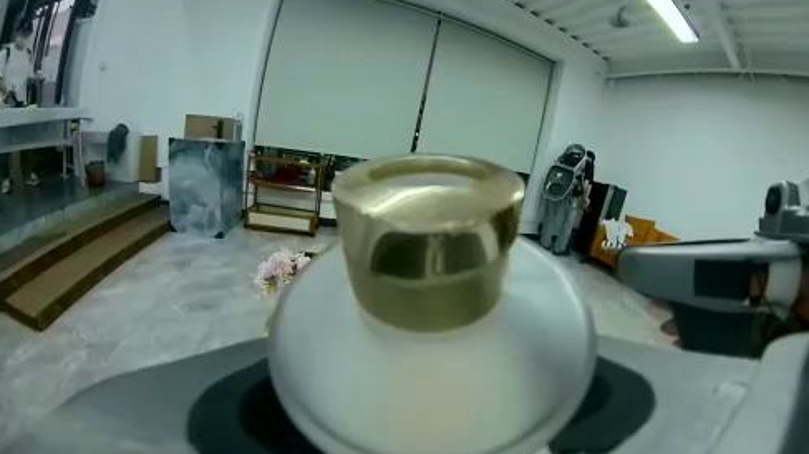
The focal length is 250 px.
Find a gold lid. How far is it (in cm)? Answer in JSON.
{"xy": [428, 241], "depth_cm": 5.7}
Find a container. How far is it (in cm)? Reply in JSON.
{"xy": [431, 340], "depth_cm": 6.1}
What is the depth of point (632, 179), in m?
2.580
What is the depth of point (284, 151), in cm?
225.5
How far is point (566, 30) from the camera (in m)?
2.390
